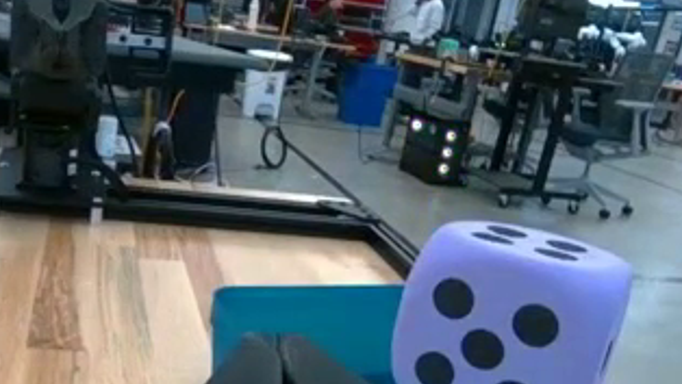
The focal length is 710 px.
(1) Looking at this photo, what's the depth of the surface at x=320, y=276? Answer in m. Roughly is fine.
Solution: It's 0.69 m away.
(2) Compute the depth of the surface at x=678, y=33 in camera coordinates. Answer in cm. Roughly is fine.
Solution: Close to 617 cm.
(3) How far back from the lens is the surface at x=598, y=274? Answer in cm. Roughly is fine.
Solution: 30 cm, roughly.
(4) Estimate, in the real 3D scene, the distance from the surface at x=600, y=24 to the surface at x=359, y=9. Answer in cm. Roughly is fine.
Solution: It's about 173 cm.
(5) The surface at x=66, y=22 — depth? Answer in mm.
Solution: It's about 534 mm away.
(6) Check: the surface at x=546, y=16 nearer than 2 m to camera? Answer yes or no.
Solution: No.
